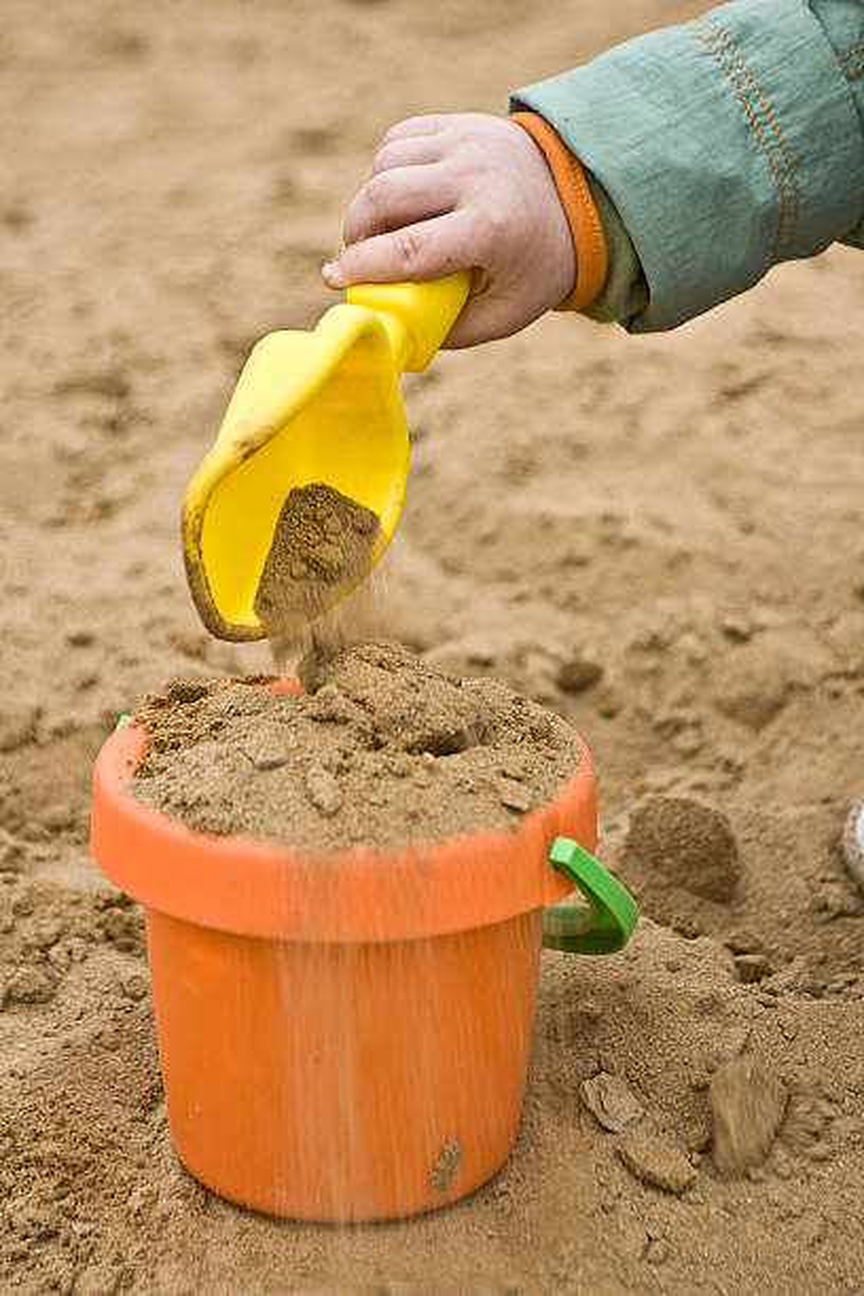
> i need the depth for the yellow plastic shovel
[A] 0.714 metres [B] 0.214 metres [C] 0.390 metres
A
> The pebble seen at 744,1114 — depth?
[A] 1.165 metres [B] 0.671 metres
B
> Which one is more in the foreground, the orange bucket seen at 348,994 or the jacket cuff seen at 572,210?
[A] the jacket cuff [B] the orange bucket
B
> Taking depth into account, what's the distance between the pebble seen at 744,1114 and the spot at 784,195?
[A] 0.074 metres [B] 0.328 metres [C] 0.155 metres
B
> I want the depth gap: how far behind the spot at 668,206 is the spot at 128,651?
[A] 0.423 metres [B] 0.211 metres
B
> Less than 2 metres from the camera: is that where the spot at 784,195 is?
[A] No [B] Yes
B
